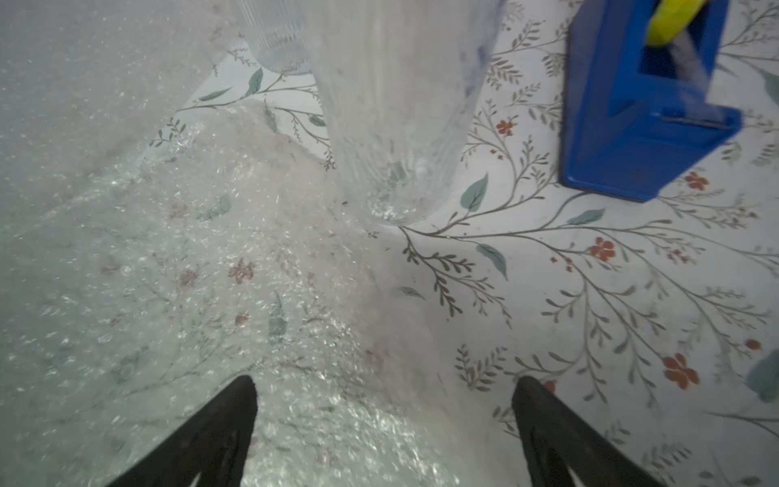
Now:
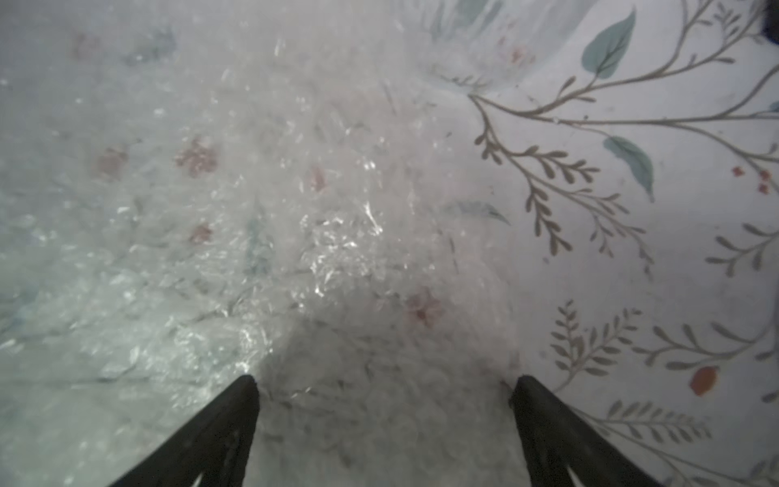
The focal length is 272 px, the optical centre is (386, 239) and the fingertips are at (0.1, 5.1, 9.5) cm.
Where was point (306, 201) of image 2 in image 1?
[306, 293]
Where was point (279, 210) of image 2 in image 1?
[289, 300]
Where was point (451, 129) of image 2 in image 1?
[388, 246]
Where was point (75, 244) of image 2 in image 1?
[166, 329]
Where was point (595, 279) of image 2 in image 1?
[478, 330]
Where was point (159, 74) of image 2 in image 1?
[217, 225]
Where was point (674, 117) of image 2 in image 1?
[514, 231]
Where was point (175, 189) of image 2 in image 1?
[227, 291]
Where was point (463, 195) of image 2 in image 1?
[397, 284]
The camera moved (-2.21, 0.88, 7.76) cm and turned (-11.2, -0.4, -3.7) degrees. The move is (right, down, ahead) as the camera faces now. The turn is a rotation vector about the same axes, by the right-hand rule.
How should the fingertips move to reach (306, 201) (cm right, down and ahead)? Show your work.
Same point in image 1: (306, 293)
Lens distortion: small, but non-square pixels can throw off triangulation
Depth ≈ 10.7 cm
Right of the camera = (x - centre x) · depth / focal length = (306 - 386) · 10.7 / 272 = -3.1 cm
Down from the camera = (y - centre y) · depth / focal length = (201 - 239) · 10.7 / 272 = -1.5 cm
Offset = (right, down, depth) - fingertips = (-3.1, -1.5, 10.7) - (0.1, 5.1, 9.5) = (-3.2, -6.6, 1.2) cm
Would the fingertips close on that exact spot? no
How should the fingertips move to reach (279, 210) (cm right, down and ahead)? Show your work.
Same point in image 1: (289, 300)
Lens distortion: small, but non-square pixels can throw off triangulation
Depth ≈ 10.7 cm
Right of the camera = (x - centre x) · depth / focal length = (279 - 386) · 10.7 / 272 = -4.2 cm
Down from the camera = (y - centre y) · depth / focal length = (210 - 239) · 10.7 / 272 = -1.1 cm
Offset = (right, down, depth) - fingertips = (-4.2, -1.1, 10.7) - (0.1, 5.1, 9.5) = (-4.3, -6.2, 1.2) cm
Would the fingertips close on that exact spot? no
